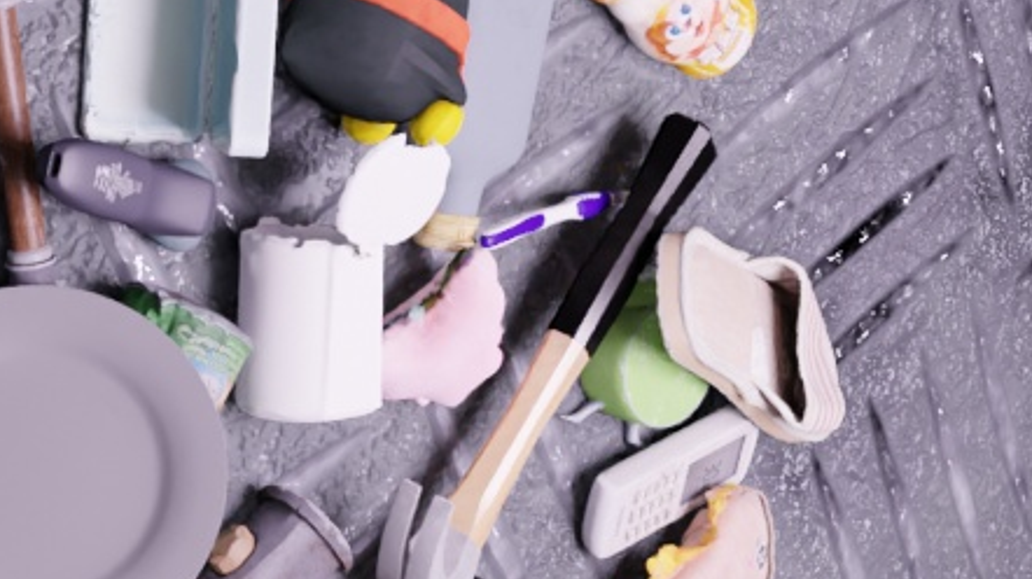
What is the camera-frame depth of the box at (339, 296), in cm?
109.5
